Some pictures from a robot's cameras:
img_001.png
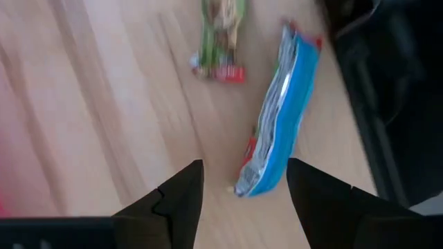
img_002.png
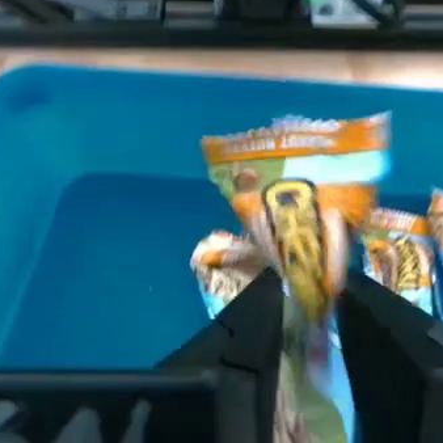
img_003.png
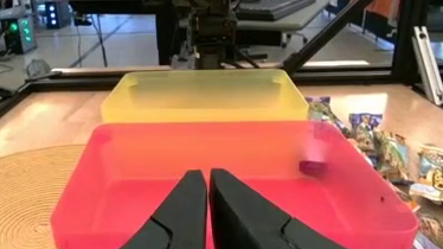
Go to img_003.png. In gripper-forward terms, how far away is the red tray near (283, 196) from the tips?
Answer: 0.251 meters
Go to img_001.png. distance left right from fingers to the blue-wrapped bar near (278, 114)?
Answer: Right: 0.022 meters
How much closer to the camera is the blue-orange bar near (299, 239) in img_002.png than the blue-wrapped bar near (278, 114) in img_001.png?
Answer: 0.025 meters
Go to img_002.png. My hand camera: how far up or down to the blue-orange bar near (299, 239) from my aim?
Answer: Up: 0.011 meters
